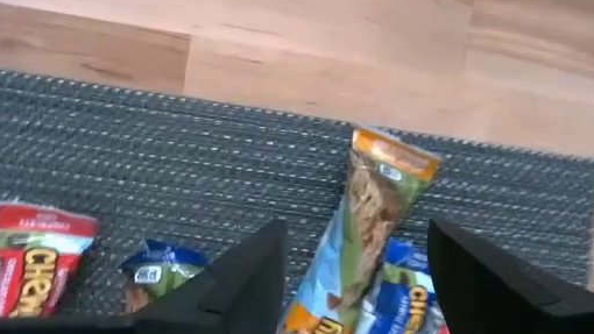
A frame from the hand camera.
Input: If you stretched a string from the point at <299, 241> straight to the orange-tipped bar @ <376, 207>, how long would it be?
A) 21 mm B) 10 mm C) 45 mm
Output: C) 45 mm
Input: If you stretched a string from the point at <373, 92> straight to the point at <396, 290>, how long would it be?
A) 103 mm B) 218 mm C) 459 mm
Output: A) 103 mm
Input: If you stretched a string from the point at <176, 109> straight to the point at <113, 256>, how long would it be?
A) 53 mm B) 79 mm
Output: B) 79 mm
Input: If you stretched a string from the point at <554, 99> straight to the point at <211, 183>, how long would it be?
A) 195 mm B) 126 mm C) 301 mm
Output: A) 195 mm
Input: Could you check if the point at <299, 241> is closer to the camera than 84 mm?
A) Yes B) No
Output: B) No
